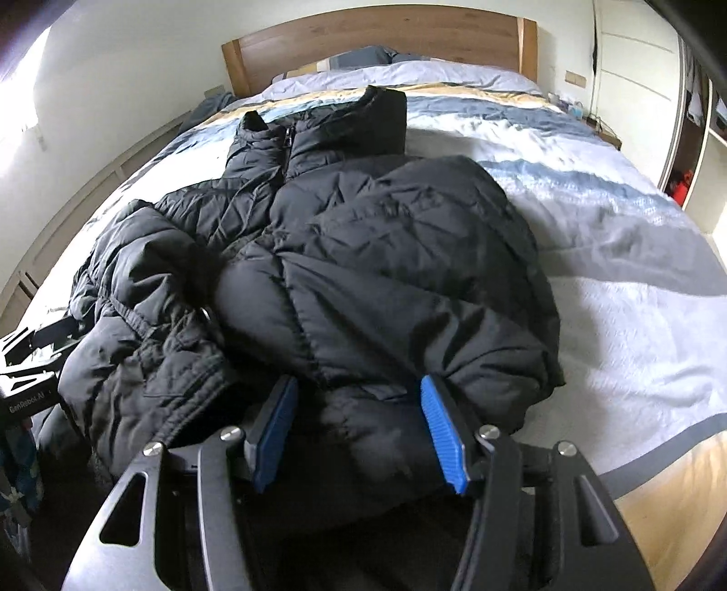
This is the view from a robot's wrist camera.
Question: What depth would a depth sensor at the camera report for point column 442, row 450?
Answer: About 8.1cm

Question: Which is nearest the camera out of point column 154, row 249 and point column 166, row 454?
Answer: Point column 166, row 454

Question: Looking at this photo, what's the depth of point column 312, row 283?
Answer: About 12.6cm

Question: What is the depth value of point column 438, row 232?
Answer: About 13.7cm

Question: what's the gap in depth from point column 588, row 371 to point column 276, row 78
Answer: About 101.4cm

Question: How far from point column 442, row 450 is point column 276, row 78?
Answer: About 181.6cm

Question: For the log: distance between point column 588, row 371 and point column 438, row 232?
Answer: About 15.8cm

